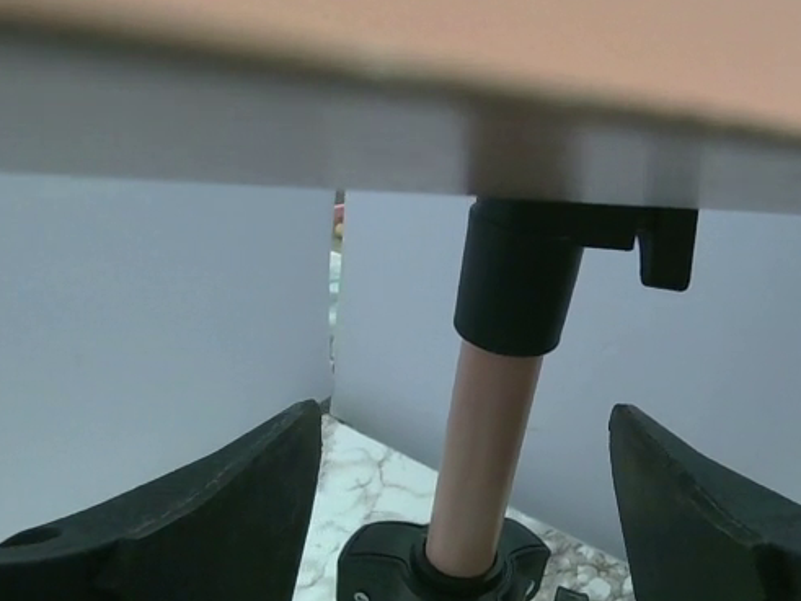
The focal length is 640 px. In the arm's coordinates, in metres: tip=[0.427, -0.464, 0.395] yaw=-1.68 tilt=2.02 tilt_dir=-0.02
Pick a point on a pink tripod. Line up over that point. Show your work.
Pink tripod: pixel (482, 459)
Going straight down, the gripper lands at: (457, 451)
Gap right in the picture ~ 0.006 m
Gap up in the picture ~ 0.001 m
Picture right, in the arm's axes = (cos(yaw), sin(yaw)) = (cos(-1.68), sin(-1.68)) = (-0.109, -0.994)
Picture up, in the arm's axes = (-sin(yaw), cos(yaw)) = (0.994, -0.109)
Move = gap right * picture right + gap up * picture up = 0.006 * (-0.109, -0.994) + 0.001 * (0.994, -0.109) = (0.000, -0.006) m
Target = tip + move = (0.427, -0.464) + (0.000, -0.006) = (0.427, -0.470) m
Distance to move = sqrt(0.000**2 + (-0.006)**2) = 0.006 m
Already lined up (within 0.02 m)? 0.006 < 0.02, so yes
